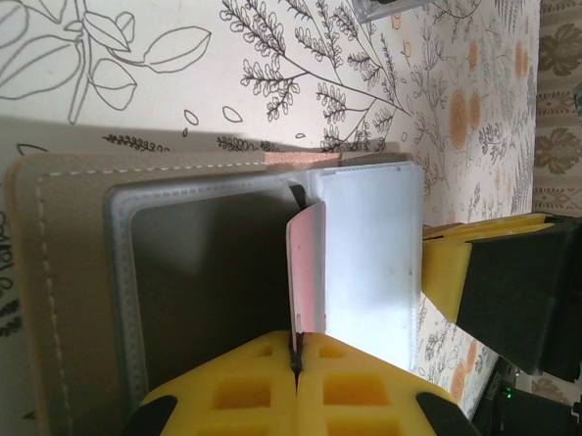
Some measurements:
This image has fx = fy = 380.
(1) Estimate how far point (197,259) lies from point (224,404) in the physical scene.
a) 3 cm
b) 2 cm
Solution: a) 3 cm
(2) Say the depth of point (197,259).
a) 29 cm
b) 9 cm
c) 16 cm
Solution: b) 9 cm
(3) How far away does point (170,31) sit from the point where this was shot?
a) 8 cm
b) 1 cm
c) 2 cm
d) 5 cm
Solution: a) 8 cm
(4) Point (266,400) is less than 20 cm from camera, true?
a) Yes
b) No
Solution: a) Yes
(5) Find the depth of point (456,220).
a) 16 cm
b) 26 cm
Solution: b) 26 cm
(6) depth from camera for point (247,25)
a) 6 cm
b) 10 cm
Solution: b) 10 cm
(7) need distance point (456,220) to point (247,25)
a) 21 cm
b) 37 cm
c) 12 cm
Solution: a) 21 cm
